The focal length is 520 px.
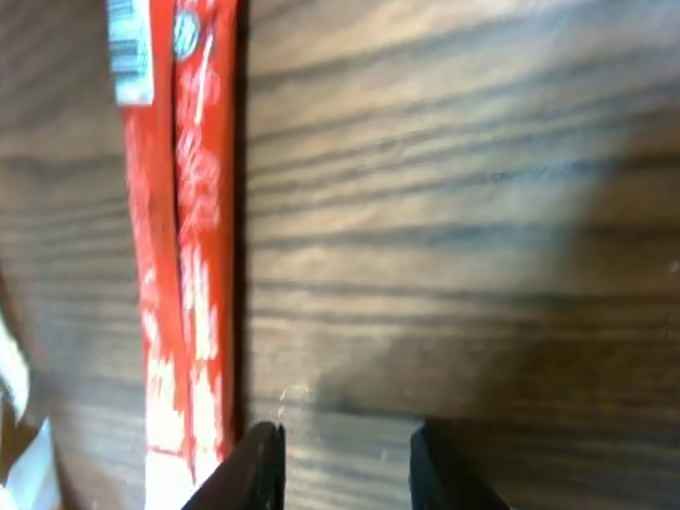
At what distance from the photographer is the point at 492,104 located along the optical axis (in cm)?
7.9

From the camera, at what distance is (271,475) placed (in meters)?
0.086

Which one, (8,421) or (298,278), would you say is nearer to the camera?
(298,278)

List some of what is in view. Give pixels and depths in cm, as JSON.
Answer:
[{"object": "packet", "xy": [186, 216], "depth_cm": 10.9}]

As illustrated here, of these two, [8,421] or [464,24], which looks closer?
[464,24]

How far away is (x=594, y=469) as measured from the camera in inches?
3.22

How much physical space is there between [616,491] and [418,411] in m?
0.035

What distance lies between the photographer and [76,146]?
0.437ft

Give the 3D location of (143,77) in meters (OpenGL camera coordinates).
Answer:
(-0.041, 0.037, -0.108)

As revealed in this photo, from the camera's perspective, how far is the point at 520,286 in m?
0.082

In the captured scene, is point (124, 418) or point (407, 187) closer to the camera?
point (407, 187)

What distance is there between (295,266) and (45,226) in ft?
0.282

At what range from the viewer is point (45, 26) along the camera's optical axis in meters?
0.130

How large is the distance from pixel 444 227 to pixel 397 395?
0.112ft

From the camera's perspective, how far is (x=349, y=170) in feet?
0.309

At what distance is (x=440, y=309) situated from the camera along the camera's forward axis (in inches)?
3.55

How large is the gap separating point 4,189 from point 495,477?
0.154m

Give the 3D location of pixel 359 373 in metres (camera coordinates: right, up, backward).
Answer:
(0.004, -0.023, -0.102)
